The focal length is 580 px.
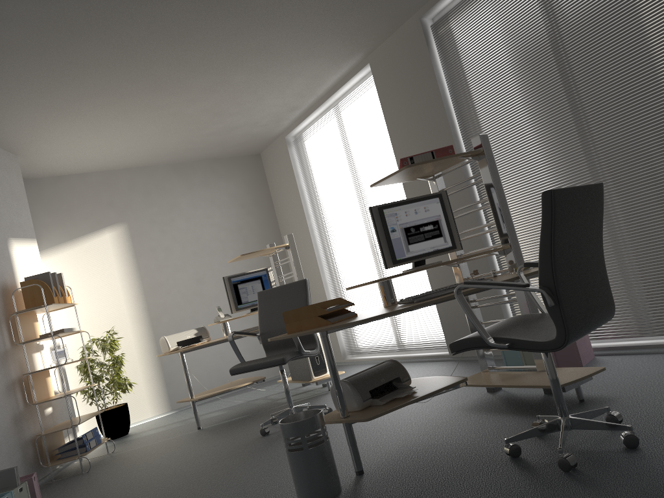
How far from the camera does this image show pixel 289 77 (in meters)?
5.55

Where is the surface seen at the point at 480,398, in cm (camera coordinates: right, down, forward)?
(94, 94, 363)

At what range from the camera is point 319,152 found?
6.79m

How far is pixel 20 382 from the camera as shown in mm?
4701

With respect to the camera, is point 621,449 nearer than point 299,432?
Yes

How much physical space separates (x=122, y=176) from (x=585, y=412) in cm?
601

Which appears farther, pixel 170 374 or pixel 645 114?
pixel 170 374

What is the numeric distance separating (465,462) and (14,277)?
4.26 m

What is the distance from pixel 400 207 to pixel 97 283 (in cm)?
453

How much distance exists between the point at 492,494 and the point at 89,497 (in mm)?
2792

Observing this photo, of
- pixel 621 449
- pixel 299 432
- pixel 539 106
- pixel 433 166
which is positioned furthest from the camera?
pixel 539 106

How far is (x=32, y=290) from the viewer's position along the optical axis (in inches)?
191

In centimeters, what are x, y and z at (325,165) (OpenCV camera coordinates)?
(-8, -100, 692)

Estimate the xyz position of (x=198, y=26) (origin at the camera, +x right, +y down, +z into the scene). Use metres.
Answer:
(-0.97, -1.61, 4.17)

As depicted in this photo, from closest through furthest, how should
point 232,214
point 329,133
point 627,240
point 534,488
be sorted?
1. point 534,488
2. point 627,240
3. point 329,133
4. point 232,214

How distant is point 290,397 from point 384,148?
263cm

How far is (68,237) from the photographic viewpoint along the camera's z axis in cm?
656

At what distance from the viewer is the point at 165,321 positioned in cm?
690

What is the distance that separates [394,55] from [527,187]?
1.81m

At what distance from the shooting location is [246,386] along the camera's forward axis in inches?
210

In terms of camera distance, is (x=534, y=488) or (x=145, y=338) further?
(x=145, y=338)

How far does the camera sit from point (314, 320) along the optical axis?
2893mm

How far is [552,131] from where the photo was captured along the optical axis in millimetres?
4040
